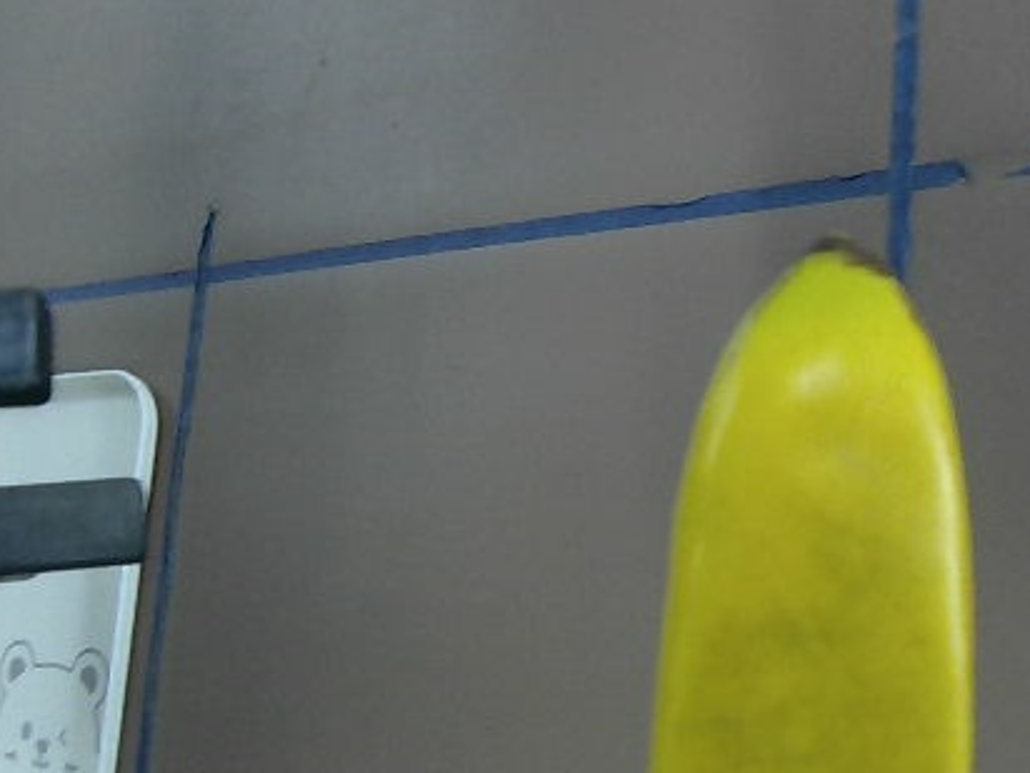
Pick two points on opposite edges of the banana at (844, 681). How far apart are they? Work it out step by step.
Real size ≈ 3.5 cm
Edge pixels: (657, 673), (972, 688)
Size in pixels = sqrt((972 - 657)^2 + (688 - 673)^2) = 315 px
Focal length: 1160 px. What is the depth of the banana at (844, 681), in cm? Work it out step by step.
Distance from the camera = focal length * real size / size in pixels = 1160 * 3.5 / 315 = 12.9 cm
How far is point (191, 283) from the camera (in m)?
0.65
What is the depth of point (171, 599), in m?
0.62
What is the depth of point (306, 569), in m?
0.57
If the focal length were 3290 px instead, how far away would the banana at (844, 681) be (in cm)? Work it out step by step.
Distance from the camera = focal length * real size / size in pixels = 3290 * 3.5 / 315 = 36.6 cm
